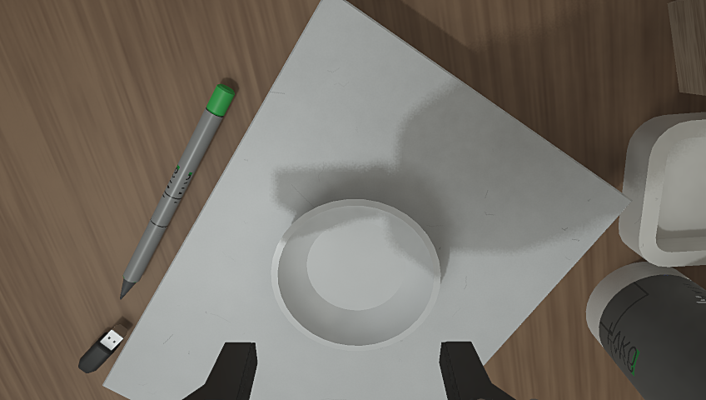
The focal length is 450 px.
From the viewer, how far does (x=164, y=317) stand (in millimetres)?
232

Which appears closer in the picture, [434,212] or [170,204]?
[434,212]

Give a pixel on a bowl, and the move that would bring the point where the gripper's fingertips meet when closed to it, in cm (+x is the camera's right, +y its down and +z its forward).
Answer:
(355, 275), offset (0.3, -1.6, 6.2)

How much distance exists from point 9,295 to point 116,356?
70 mm

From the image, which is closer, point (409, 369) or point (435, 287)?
point (435, 287)

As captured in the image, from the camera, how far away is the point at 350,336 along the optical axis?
0.714 feet

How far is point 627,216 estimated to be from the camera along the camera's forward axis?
0.23m

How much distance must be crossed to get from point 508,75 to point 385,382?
169 mm

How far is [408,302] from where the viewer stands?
21.5 centimetres

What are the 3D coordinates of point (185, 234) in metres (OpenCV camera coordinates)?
(-0.092, 0.019, 0.245)

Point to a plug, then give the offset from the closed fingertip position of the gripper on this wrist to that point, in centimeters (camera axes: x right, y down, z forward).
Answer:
(101, 349), offset (-14.1, 3.3, 10.1)

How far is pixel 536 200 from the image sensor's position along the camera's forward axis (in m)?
0.21

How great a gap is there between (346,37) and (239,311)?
0.14m

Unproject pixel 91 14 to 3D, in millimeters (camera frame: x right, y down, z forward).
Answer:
(-123, -87, 211)

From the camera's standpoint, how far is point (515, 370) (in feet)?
0.87

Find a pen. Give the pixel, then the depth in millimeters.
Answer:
[177,185], 226 millimeters

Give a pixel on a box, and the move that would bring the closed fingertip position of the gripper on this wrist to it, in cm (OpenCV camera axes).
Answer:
[395, 154], offset (2.0, -7.3, 4.7)

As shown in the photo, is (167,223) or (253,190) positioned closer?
(253,190)

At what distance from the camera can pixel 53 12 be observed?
0.21 m

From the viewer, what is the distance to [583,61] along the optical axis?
0.21 meters

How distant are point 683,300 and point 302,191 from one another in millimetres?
182
